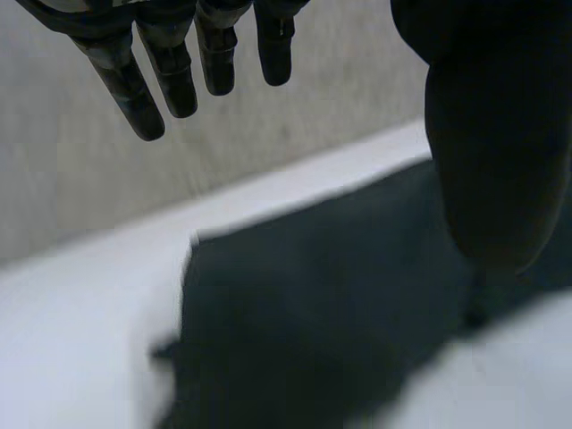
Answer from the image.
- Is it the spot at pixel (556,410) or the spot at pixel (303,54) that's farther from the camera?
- the spot at pixel (303,54)
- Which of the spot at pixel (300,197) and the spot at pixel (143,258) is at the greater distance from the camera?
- the spot at pixel (300,197)
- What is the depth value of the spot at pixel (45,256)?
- about 22.2 inches
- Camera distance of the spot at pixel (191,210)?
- about 24.7 inches
